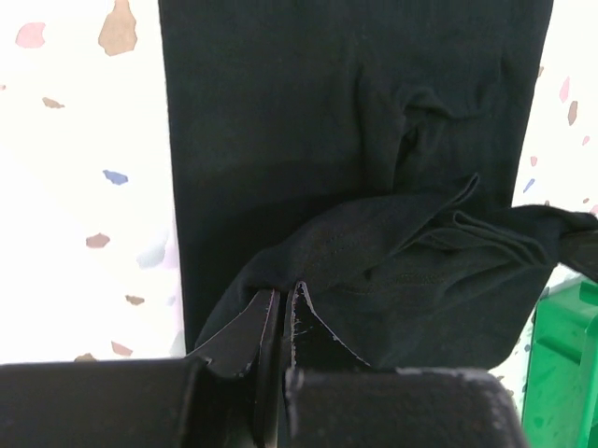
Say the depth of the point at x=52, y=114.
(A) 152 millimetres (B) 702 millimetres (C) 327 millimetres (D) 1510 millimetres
A

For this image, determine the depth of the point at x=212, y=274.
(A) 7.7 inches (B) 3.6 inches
A

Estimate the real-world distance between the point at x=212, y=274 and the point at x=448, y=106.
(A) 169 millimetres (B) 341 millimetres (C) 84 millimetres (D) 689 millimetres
A

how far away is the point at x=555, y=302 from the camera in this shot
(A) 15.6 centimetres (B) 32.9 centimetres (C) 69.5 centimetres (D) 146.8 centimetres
B

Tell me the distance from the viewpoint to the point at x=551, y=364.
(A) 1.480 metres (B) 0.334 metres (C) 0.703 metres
B

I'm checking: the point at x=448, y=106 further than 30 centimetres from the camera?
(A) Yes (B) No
B

